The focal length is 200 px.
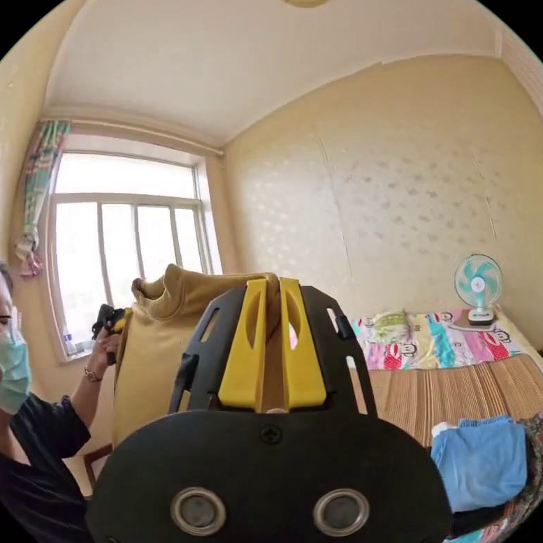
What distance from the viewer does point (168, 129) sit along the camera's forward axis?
1794 mm

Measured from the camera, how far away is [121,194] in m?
1.583

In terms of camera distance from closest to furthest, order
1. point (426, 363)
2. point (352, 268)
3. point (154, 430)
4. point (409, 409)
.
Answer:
1. point (154, 430)
2. point (409, 409)
3. point (426, 363)
4. point (352, 268)

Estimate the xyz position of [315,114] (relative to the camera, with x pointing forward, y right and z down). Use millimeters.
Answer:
(1654, 452, -1632)

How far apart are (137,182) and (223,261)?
1.352 metres

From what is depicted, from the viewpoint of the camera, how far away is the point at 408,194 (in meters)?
1.353

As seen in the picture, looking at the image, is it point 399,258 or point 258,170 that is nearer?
point 399,258

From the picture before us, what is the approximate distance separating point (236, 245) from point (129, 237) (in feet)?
4.188

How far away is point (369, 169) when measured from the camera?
1496 millimetres

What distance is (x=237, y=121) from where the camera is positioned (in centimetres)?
203.4

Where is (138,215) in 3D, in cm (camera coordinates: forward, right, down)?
(175.3, -138.9, -60.5)

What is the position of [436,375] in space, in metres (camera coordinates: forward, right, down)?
(0.681, 0.828, 0.503)

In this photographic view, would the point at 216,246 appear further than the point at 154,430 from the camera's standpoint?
Yes

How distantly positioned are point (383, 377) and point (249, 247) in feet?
6.424

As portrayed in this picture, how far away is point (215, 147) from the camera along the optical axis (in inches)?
93.73

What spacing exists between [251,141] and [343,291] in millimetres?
2052

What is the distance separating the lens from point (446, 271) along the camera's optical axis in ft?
4.076

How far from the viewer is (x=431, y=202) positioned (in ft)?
4.095

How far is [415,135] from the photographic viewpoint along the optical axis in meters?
1.200

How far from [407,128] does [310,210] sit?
1236mm

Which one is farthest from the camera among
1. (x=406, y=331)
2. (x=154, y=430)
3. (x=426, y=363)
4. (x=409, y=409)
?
(x=406, y=331)

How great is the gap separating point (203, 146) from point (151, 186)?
0.859 metres
